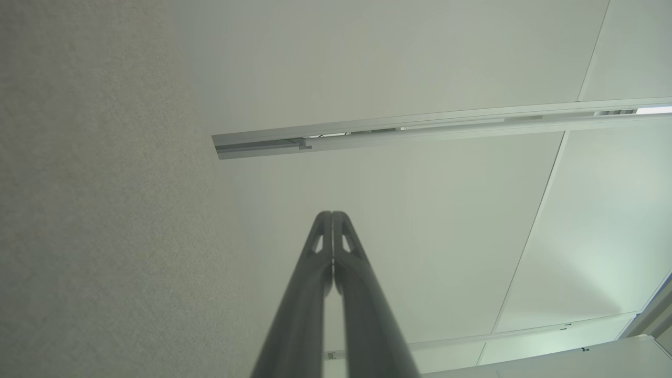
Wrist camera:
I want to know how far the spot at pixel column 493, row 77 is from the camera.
About 63.6 centimeters.
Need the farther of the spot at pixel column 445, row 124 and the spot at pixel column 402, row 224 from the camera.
Looks like the spot at pixel column 402, row 224.
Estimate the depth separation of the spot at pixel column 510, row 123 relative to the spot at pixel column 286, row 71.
9.9 centimeters.
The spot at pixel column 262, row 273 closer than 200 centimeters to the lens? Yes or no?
yes
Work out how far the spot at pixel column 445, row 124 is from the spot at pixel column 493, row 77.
They're about 15.3 centimeters apart.
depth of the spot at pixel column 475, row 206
Approximately 81.1 centimeters.
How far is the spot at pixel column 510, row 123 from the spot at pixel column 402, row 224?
Just about 41.1 centimeters.
